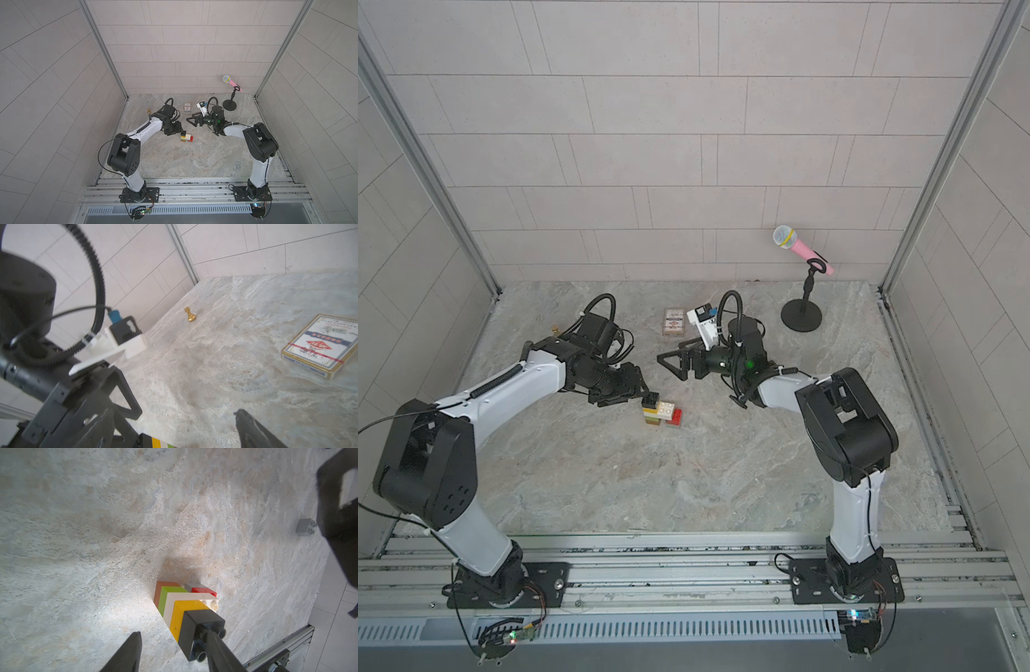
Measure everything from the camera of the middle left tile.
So is the printed card box seen at (319, 346) left of the fingers, or right of them?
[A] left
[B] right
=> B
can u tell if the small brass pawn seen at (190, 315) is left or right of gripper
[A] left
[B] right
=> B
In the camera on the hand, the printed card box seen at (319, 346) is how much up or down from the gripper center line (mm)?
=> Up 3 millimeters.
tcp to the printed card box seen at (319, 346) along the approach axis, how far
[A] 46 millimeters
[B] 100 millimeters
=> B
Along the gripper's pointing direction, would the small brass pawn seen at (190, 315) lie beyond a 200 millimeters advance?
[A] Yes
[B] No
=> A
